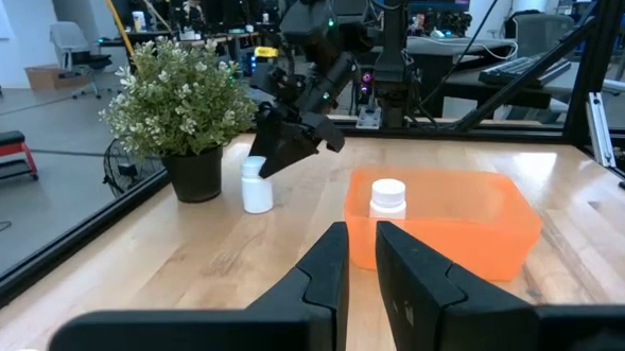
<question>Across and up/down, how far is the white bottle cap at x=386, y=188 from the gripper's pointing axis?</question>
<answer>2.0 inches right and 3.3 inches down</answer>
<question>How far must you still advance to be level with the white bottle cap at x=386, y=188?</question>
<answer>9.5 inches</answer>
